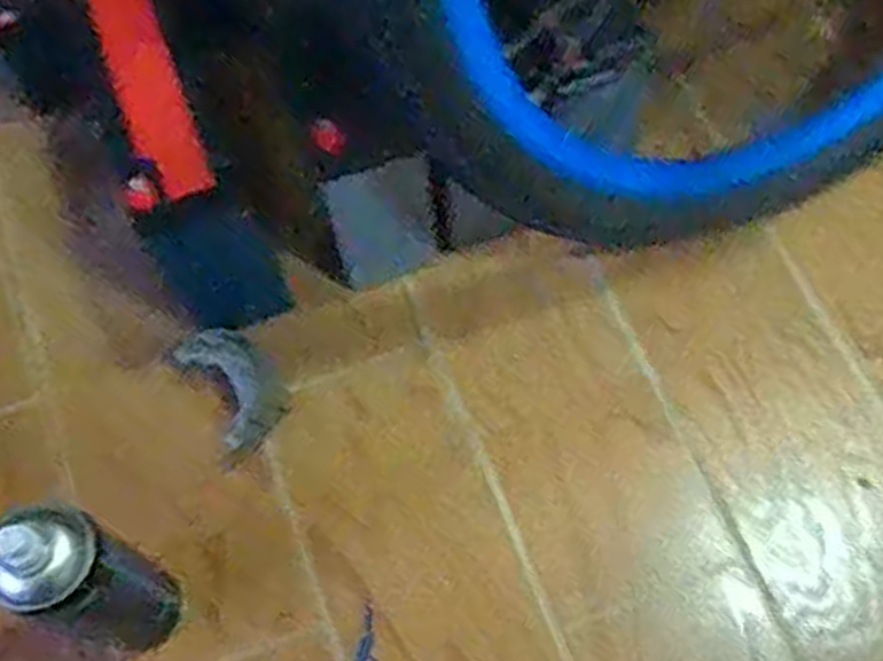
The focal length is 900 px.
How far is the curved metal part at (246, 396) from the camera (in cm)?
72.3
